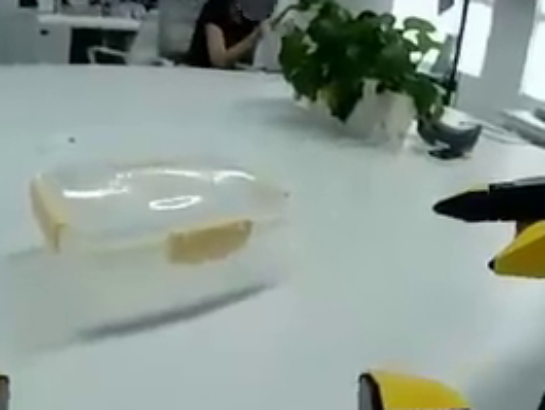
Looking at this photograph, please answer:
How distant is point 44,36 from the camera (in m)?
2.380

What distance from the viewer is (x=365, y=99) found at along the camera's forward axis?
85.1 centimetres

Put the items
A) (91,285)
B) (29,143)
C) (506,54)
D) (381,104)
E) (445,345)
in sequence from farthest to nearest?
(506,54) → (381,104) → (29,143) → (445,345) → (91,285)

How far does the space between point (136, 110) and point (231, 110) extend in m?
0.212

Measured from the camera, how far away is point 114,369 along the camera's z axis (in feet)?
0.750

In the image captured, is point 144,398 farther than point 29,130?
No

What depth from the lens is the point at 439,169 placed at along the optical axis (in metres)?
0.806

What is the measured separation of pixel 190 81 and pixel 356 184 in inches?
25.22

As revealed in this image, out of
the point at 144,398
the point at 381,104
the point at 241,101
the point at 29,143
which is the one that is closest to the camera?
the point at 144,398

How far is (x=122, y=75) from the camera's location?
3.315ft

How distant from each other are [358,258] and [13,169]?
1.244 ft

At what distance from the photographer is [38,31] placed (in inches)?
38.47

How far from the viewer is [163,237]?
0.247m

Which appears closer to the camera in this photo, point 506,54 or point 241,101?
point 241,101

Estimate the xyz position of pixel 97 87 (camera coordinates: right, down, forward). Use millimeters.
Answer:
(-369, -249, 852)

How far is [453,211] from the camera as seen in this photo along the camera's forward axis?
331 mm

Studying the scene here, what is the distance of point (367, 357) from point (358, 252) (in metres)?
0.155

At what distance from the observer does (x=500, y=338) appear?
343 millimetres

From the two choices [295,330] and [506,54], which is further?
[506,54]

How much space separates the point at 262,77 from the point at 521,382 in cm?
128.6

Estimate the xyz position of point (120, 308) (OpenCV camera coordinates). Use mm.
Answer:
(-101, 71, 278)

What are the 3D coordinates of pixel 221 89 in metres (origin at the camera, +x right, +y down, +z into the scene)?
(-0.127, -0.291, 1.073)

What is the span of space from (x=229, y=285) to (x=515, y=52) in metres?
5.874
